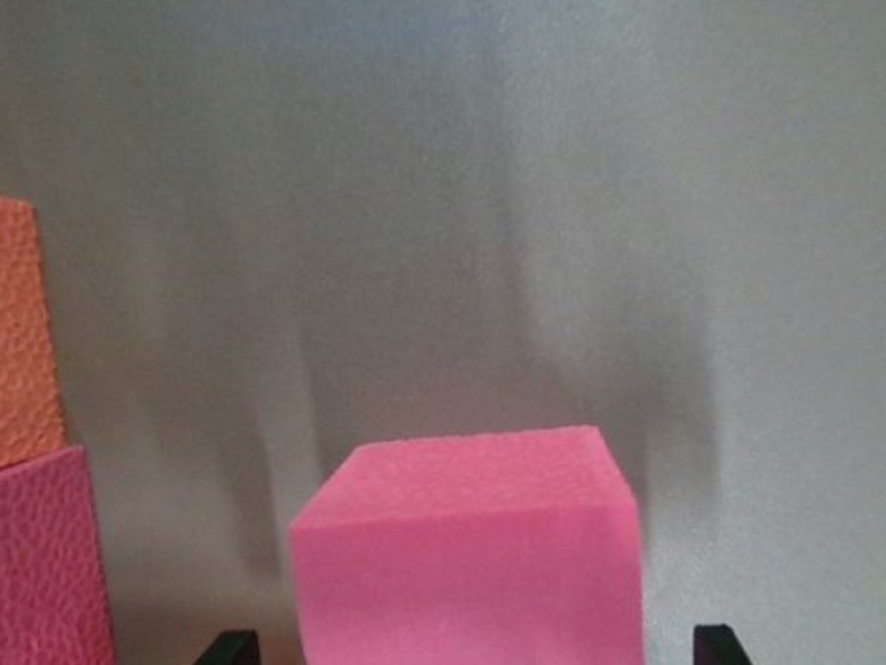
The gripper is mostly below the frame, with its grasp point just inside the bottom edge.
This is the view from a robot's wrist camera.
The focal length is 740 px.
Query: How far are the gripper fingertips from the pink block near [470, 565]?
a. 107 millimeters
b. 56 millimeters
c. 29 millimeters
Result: b. 56 millimeters
